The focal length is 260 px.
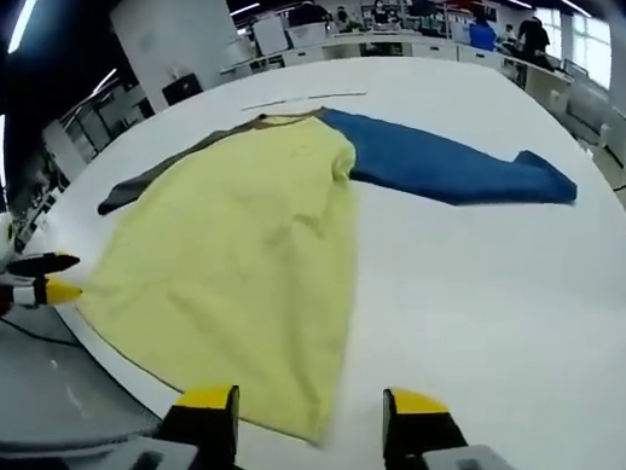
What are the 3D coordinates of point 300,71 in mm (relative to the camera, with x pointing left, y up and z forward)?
(40, 598, 790)

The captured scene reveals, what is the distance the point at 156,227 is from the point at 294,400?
27.1 centimetres

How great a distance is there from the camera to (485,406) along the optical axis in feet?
0.312

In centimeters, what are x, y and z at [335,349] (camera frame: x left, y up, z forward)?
(-1.4, -6.8, 14.2)

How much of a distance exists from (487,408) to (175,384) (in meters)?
0.209

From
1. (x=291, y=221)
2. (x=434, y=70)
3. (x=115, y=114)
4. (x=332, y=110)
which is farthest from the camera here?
(x=115, y=114)

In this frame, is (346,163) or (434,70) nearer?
(346,163)

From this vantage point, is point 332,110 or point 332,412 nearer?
point 332,412

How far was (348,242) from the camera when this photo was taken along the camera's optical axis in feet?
0.640

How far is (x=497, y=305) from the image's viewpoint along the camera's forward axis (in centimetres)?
13.5

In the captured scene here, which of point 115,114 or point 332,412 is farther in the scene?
point 115,114

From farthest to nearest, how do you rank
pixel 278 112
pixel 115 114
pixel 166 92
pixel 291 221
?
pixel 115 114, pixel 166 92, pixel 278 112, pixel 291 221

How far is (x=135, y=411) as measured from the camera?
129mm

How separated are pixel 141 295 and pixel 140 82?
3430 millimetres

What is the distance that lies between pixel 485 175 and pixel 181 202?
0.361 m

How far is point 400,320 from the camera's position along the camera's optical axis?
14.6 centimetres

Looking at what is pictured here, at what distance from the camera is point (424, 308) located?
0.485ft

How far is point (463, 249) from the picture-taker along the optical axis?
172mm

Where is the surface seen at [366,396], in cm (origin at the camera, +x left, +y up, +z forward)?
(-3.1, -8.9, 11.9)

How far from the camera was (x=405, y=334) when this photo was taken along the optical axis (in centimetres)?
13.9

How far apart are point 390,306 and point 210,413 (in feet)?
0.404

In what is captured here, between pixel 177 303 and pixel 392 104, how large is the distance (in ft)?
1.441

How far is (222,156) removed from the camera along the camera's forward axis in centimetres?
36.1
